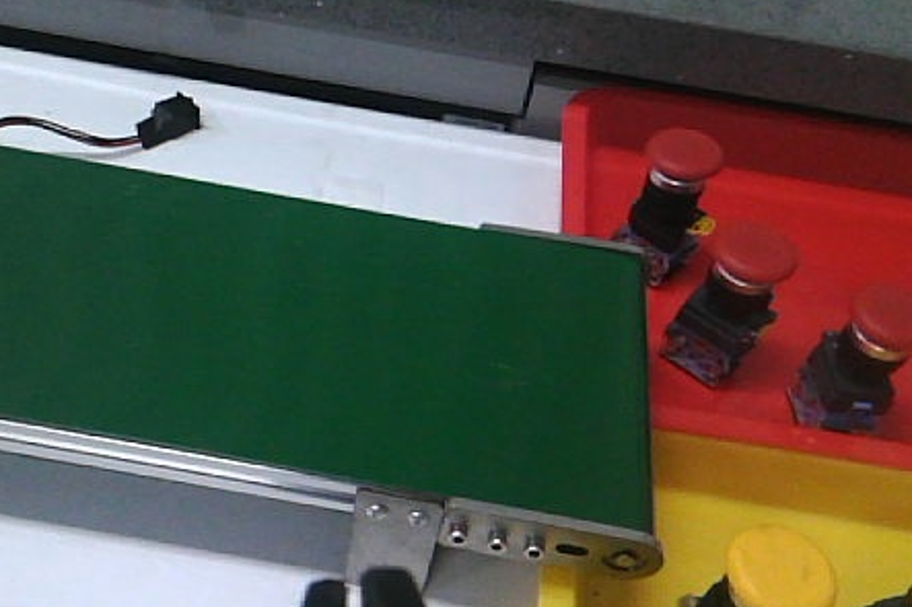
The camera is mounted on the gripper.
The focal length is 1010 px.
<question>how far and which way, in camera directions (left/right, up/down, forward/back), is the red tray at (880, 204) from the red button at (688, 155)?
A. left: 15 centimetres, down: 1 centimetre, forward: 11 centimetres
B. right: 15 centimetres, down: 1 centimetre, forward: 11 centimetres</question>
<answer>B</answer>
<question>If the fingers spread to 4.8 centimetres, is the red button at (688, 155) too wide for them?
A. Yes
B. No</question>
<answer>B</answer>
